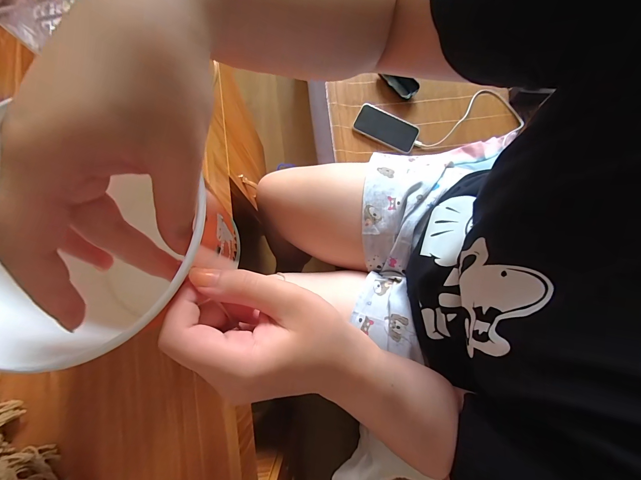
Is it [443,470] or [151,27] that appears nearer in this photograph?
[151,27]

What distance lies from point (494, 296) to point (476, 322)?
0.102 ft

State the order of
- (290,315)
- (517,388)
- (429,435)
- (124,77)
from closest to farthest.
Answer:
1. (124,77)
2. (290,315)
3. (517,388)
4. (429,435)

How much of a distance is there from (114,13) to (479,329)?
33.9 centimetres

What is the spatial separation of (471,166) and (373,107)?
26.3cm

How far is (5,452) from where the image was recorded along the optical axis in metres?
0.258

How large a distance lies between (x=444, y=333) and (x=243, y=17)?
39.4 cm

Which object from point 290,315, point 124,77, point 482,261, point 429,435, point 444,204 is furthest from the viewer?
point 444,204

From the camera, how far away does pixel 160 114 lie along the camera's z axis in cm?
12.1

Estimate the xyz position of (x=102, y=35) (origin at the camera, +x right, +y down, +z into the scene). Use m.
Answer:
(-0.079, -0.074, 0.107)

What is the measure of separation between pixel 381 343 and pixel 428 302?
10.1 cm

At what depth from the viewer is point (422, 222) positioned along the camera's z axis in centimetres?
49.2

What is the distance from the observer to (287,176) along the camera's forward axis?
55.7 centimetres

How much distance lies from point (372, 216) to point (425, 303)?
17.1 cm

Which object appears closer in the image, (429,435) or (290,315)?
(290,315)

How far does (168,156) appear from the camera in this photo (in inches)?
5.12

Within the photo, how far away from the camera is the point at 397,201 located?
48.7 centimetres

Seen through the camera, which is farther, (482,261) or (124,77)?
(482,261)

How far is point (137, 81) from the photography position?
0.114m

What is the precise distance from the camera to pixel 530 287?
0.262 metres

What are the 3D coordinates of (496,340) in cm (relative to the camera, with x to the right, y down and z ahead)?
(15.7, 9.0, 26.5)

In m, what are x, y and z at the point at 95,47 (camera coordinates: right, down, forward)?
(-0.081, -0.070, 0.107)

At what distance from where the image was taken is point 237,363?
15.5 cm
